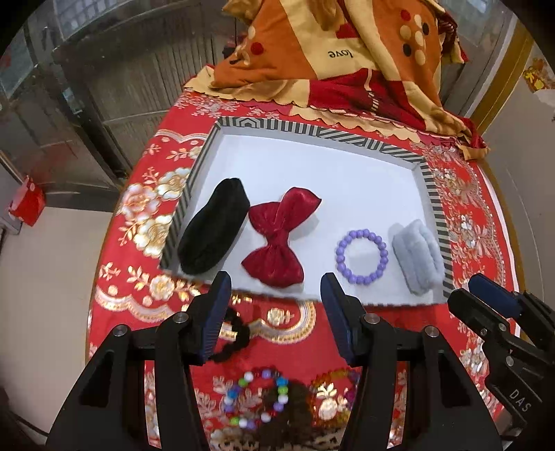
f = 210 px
Sliding the black pouch over to the black scrunchie would move it in the image in this vertical direction: down.
For the black scrunchie versus the red bow in the camera frame, the vertical direction is down.
